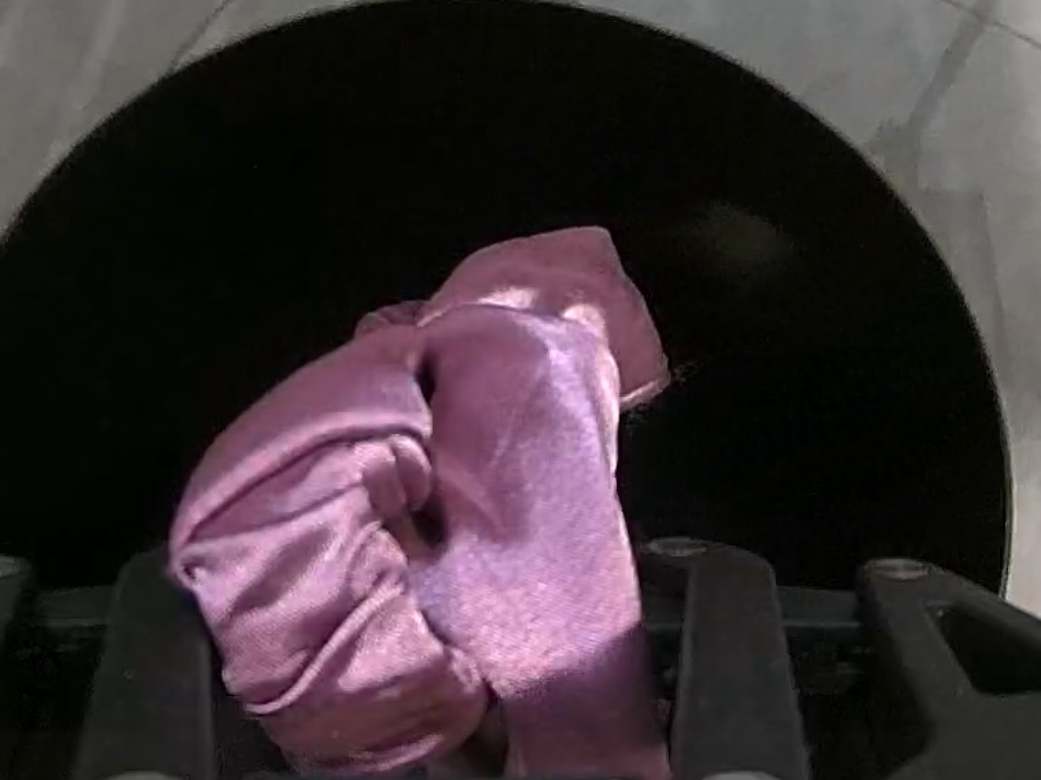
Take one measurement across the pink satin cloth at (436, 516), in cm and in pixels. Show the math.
Actual span ≈ 4.5 cm
Edge pixels: (174, 517), (621, 516)
Span in pixels = √((621 − 174)² + (517 − 516)²) = 447 px
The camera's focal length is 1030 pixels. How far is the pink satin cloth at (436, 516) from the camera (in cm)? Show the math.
Distance = focal length × actual span / span in pixels = 1030 × 4.5 / 447 = 10.4 cm
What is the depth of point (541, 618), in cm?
9.4
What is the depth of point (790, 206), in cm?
23.5
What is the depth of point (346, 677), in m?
0.088
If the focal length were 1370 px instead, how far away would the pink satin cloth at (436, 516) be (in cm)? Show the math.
Distance = focal length × actual span / span in pixels = 1370 × 4.5 / 447 = 13.8 cm
